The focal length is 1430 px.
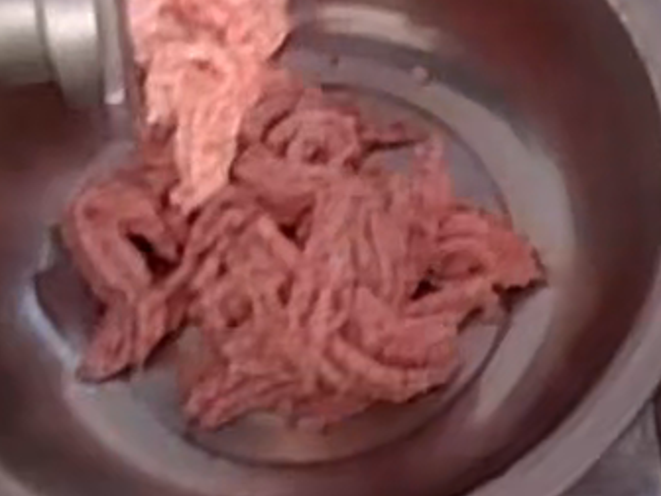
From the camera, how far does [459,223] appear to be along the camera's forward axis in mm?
685

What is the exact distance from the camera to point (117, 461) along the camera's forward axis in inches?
24.75

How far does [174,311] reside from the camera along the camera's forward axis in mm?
695

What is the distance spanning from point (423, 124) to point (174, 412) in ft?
0.623

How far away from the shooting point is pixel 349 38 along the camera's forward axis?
728mm

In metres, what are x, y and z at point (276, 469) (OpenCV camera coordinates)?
(-0.024, 0.100, 0.665)

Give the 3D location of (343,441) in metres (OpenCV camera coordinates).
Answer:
(0.006, 0.089, 0.674)

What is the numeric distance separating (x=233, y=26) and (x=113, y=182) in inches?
8.41

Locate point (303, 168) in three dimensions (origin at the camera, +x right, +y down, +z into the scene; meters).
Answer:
(-0.012, -0.037, 0.666)

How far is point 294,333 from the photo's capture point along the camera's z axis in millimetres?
619

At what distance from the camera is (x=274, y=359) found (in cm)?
64.7

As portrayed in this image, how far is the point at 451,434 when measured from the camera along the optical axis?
2.166ft

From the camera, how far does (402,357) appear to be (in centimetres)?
64.1

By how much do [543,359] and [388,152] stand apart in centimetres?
13.9

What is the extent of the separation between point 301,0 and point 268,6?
0.668ft

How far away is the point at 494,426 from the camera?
657 mm

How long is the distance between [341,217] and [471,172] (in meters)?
0.096
